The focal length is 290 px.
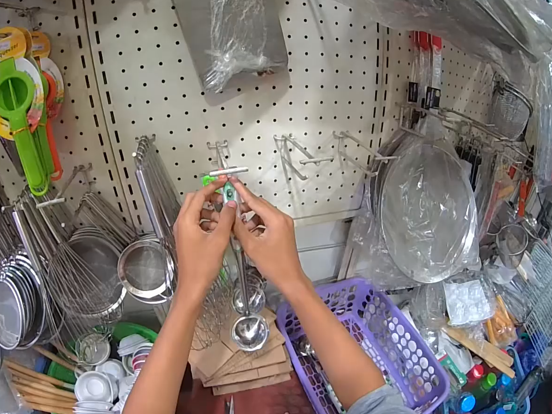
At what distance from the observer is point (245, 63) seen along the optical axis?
0.38 m

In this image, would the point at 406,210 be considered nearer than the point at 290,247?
No

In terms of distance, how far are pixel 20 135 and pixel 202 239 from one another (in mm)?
280

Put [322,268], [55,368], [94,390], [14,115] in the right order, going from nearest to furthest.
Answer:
[14,115]
[94,390]
[55,368]
[322,268]

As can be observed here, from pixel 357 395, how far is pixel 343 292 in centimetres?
49.7

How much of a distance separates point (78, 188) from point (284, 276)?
1.305ft

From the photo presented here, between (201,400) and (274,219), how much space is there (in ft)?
1.83

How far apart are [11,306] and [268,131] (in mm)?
562

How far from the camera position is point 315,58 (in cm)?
45.4

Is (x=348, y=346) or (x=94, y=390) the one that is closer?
(x=348, y=346)

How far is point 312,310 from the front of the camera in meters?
0.36

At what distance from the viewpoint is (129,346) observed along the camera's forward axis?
554mm

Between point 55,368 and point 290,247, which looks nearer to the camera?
point 290,247

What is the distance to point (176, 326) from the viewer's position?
29.6 centimetres

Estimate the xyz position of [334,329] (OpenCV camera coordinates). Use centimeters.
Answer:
(8.3, 15.9, 35.4)

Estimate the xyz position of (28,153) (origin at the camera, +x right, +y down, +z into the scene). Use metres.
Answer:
(-0.310, -0.075, 0.264)

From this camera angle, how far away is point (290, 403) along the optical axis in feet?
1.99

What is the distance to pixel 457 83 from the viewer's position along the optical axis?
578 mm

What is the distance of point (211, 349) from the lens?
1.775 ft

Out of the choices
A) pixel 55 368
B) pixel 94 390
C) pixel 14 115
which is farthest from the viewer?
pixel 55 368

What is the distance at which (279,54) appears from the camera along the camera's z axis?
16.00 inches

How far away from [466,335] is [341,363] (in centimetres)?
63.9

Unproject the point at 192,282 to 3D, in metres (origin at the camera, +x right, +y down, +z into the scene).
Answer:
(-0.096, 0.088, 0.318)
